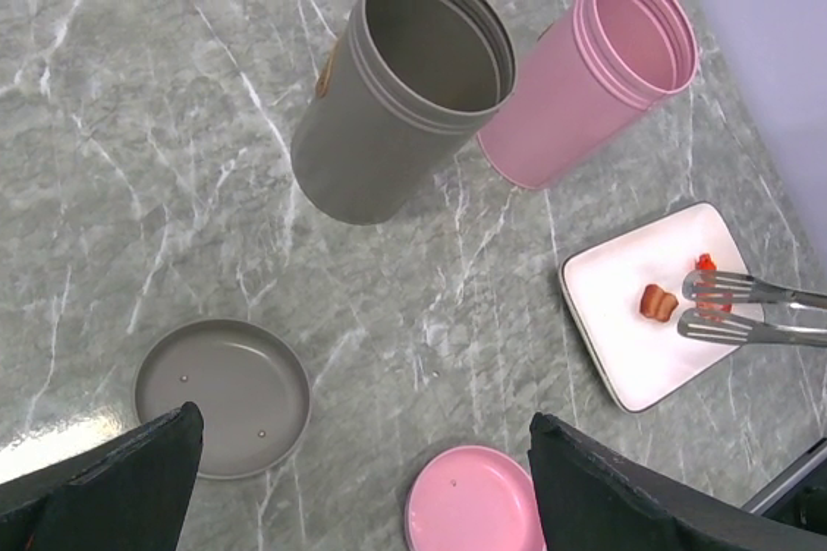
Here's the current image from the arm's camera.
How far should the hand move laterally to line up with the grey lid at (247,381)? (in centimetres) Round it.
left: 9 cm
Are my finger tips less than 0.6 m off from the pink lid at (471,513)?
yes
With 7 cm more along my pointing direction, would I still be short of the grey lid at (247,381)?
yes
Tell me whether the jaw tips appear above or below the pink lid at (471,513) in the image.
above
